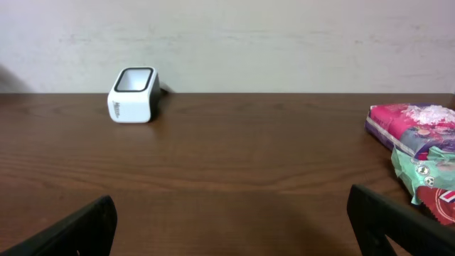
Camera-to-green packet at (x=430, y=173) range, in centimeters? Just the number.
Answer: 28.6
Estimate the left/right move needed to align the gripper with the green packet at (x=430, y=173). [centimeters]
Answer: right by 25.6
